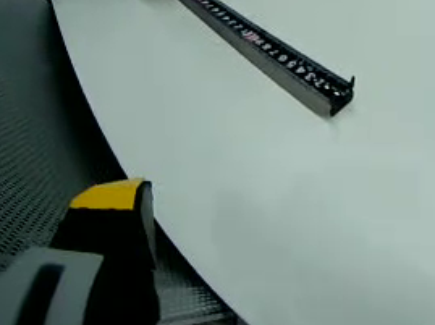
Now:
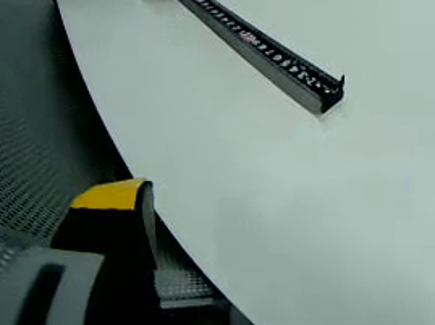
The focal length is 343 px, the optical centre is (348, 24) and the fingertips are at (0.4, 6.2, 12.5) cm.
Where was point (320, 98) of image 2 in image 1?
[329, 101]
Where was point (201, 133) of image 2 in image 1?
[203, 138]
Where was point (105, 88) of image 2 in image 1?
[102, 90]
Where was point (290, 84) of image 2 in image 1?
[296, 86]
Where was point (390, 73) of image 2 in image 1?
[399, 71]
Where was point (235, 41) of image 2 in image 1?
[237, 40]
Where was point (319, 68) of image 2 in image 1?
[327, 69]
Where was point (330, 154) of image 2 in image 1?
[337, 153]
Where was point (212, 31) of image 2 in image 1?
[213, 30]
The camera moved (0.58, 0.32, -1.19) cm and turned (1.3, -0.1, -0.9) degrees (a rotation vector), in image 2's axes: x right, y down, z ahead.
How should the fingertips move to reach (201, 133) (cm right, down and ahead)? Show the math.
Match in image 1: (203, 138)
Lens distortion: noticeable, but triangulation still works here
Corrected for the turn = (203, 138) rotated by (-1.3, 0.1, 0.9) degrees = (201, 144)
Disparity in y = 144 − 133 = 11 px
Pixels from centre = 144 − 24 = 120 px
Depth = (focal length × move down − pixels from centre × move ahead) / disparity = (343 × 0.32 − 120 × (-1.19)) / 11 = (109.76 − (-142.8)) / 11 = 252.56 / 11 = 23.0 cm
Right of the camera ≈ -11.0 cm
Down from the camera ≈ 8.1 cm
From the fingertips = (right, down, depth) − fingertips = (-11.0, 8.1, 23.0) − (0.4, 6.2, 12.5) = (-11.4, 1.9, 10.5) cm
Is that point where the fingertips would close? no
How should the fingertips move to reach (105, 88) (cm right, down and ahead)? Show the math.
Match in image 1: (102, 90)
Lens distortion: too large to triangulate
Depth by eye ≈ 24.3 cm
Right of the camera ≈ -21.4 cm
Down from the camera ≈ 5.6 cm
From the fingertips = (right, down, depth) − fingertips = (-21.4, 5.6, 24.3) − (0.4, 6.2, 12.5) = (-21.8, -0.6, 11.8) cm
Is that point where the fingertips would close? no
